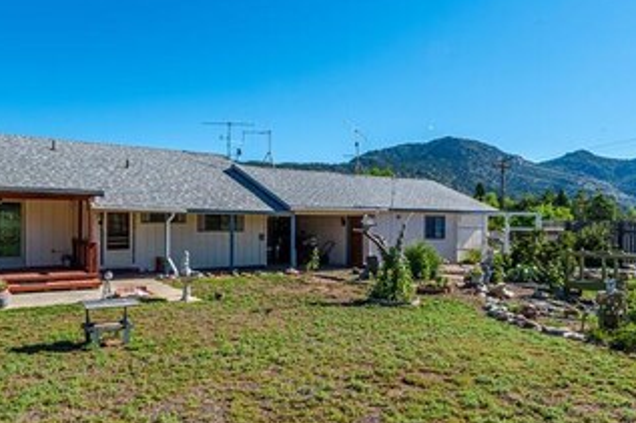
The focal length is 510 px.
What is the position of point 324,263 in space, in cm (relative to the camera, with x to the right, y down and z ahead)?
(25, 248, 2343)

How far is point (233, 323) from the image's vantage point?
10.5 metres

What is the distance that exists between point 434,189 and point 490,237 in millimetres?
4102

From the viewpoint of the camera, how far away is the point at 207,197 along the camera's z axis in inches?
767

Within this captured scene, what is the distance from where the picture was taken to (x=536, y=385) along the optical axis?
6.83m

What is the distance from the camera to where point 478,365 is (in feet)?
25.4

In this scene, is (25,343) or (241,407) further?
(25,343)

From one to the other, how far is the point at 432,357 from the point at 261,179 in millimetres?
16218

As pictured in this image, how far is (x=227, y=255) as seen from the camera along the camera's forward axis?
20156mm

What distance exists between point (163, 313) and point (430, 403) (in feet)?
23.7

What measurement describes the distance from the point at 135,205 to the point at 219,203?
3343 millimetres

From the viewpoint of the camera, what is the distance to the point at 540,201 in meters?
47.1

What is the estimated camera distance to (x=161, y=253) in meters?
18.6

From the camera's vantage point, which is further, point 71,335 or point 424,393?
point 71,335

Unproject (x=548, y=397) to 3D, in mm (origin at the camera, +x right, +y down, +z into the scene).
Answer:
(2903, 2369, 6368)

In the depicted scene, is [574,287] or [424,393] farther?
[574,287]

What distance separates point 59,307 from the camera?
38.4 feet

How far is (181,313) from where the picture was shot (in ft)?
37.5

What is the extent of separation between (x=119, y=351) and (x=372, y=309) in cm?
628

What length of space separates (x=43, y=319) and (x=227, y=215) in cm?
1018

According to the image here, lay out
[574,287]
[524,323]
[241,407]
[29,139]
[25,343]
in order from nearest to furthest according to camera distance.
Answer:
1. [241,407]
2. [25,343]
3. [524,323]
4. [574,287]
5. [29,139]

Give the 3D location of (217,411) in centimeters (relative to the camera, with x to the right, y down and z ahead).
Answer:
(-117, 233, 576)

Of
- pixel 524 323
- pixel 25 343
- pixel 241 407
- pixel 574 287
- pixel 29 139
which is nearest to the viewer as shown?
pixel 241 407
